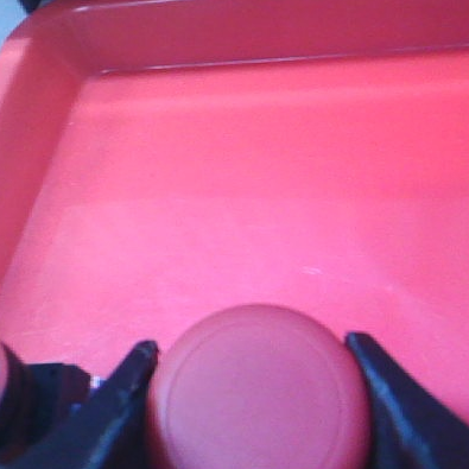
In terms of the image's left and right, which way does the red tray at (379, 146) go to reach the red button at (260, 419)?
left
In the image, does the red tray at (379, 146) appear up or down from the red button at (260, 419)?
up
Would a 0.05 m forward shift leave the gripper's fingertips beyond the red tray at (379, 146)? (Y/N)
N
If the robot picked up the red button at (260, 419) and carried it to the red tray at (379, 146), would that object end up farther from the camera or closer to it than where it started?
farther
